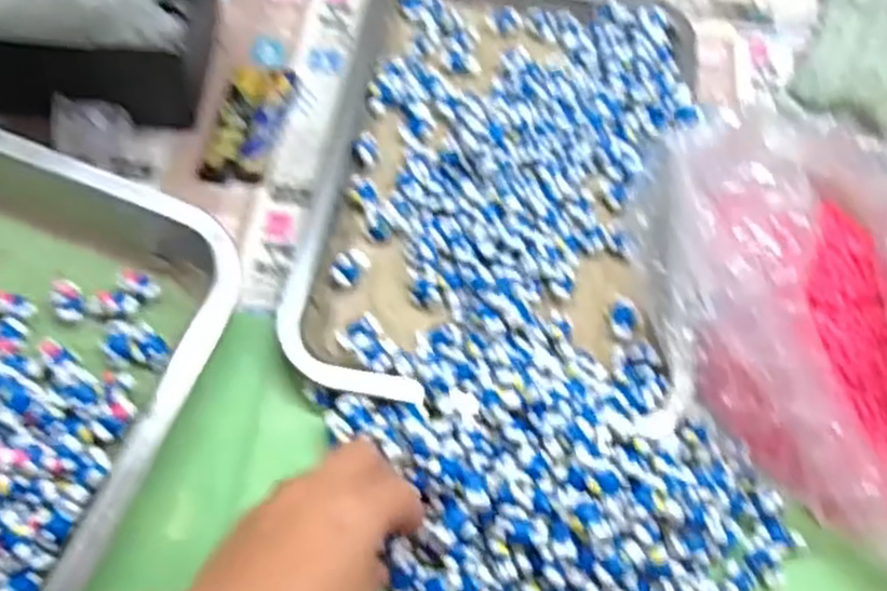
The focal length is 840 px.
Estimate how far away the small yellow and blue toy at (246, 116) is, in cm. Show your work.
Opposite edges: (269, 65), (223, 184)
Actual span ~ 7.6 cm
Span in the image = sqrt((269 - 223)**2 + (184 - 65)**2) = 128 px
Distance from the camera = focal length * actual span / span in the image = 840 * 7.6 / 128 = 49.9 cm
